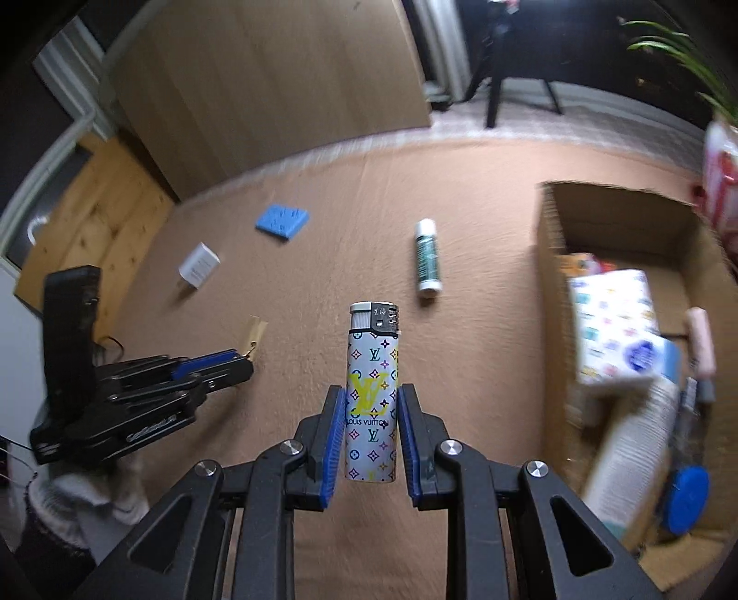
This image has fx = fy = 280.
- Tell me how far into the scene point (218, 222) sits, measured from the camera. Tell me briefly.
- 38.6 centimeters, roughly.
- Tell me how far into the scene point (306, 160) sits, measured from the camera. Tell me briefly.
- It's about 38.1 centimeters away.
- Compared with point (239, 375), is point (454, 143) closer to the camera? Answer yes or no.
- No.
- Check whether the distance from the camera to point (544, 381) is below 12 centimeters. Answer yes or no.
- No.
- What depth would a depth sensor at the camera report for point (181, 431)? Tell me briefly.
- Approximately 24.2 centimeters.
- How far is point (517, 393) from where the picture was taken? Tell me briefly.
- The depth is 16.6 centimeters.
